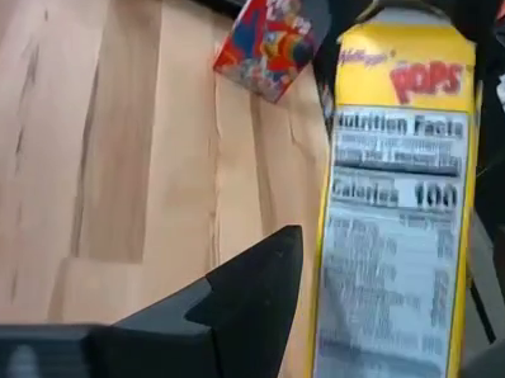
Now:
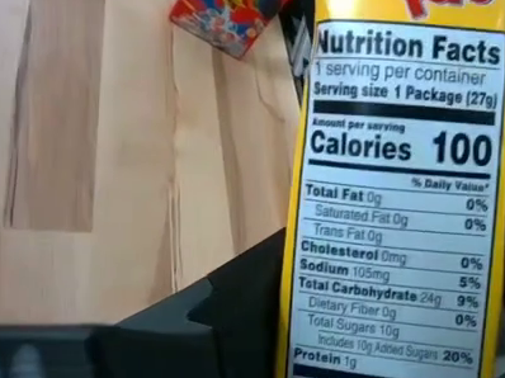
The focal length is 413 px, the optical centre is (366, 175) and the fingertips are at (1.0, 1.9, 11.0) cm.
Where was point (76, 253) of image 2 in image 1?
[130, 281]
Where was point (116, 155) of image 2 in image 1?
[165, 196]
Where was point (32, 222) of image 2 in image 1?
[93, 254]
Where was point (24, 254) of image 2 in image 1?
[87, 281]
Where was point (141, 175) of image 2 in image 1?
[187, 215]
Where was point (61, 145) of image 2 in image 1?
[119, 185]
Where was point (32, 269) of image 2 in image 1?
[92, 295]
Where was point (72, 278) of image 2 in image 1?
[125, 304]
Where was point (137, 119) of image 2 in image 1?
[184, 163]
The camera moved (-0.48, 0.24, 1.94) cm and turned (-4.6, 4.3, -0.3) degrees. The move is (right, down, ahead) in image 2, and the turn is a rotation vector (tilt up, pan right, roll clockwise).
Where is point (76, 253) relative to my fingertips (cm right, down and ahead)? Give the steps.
Same point in image 1: (130, 281)
Lens distortion: small
Without the rotation = (130, 281) rotated by (4.6, -4.3, 0.3) degrees = (91, 249)
Parallax in x = 91 - 76 = 15 px
Pixels from centre = 91 - 366 = -275 px
Depth = (focal length × move right - pixels from centre × move ahead) / parallax = (413 × (-0.48) - (-275) × 1.94) / 15 = (-198.24 - (-533.5)) / 15 = 335.26 / 15 = 22.4 cm
Right of the camera ≈ -15.9 cm
Down from the camera ≈ 4.3 cm
Offset = (right, down, depth) - fingertips = (-15.9, 4.3, 22.4) - (1.0, 1.9, 11.0) = (-16.9, 2.4, 11.4) cm
Would closing now pinch that exact spot? no
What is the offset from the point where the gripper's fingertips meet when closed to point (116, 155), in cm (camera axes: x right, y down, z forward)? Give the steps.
Same point in image 1: (165, 196)
Lens distortion: small
Without the rotation = (165, 196) rotated by (4.6, -4.3, 0.3) degrees = (125, 162)
Parallax in x = 125 - 116 = 9 px, too small to triangulate
Depth ≈ 27.0 cm
Right of the camera ≈ -16.6 cm
Down from the camera ≈ -1.3 cm
Offset = (right, down, depth) - fingertips = (-16.6, -1.3, 27.0) - (1.0, 1.9, 11.0) = (-17.6, -3.2, 16.0) cm
Would closing now pinch that exact spot? no
